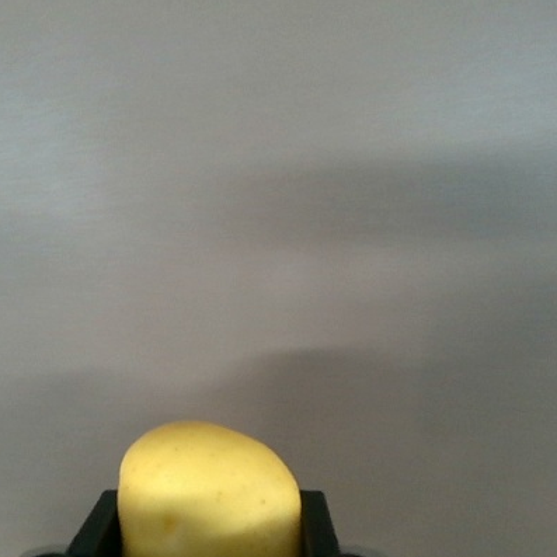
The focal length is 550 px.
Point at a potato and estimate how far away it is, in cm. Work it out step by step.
Position in the image: (209, 507)
Edges: (122, 545), (299, 545)
Span in pixels = 299 − 122 = 177 px
Physical span ≈ 4.4 cm
Depth = focal length × physical span / span in pixels = 550 × 4.4 / 177 = 13.7 cm
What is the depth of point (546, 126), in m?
0.201
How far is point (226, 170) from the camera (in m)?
0.203
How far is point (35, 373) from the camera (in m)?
0.224
